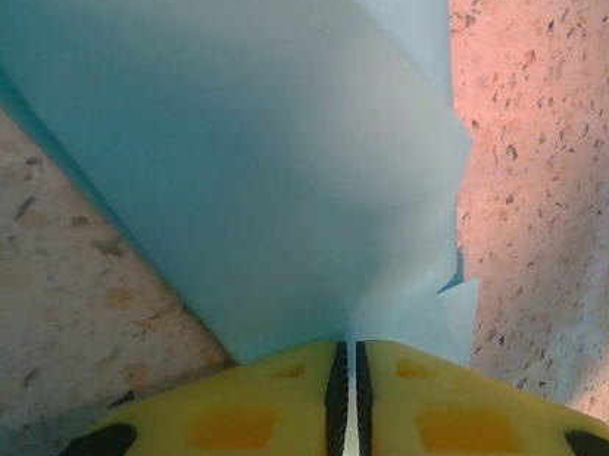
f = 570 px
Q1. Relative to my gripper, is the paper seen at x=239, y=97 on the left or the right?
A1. left

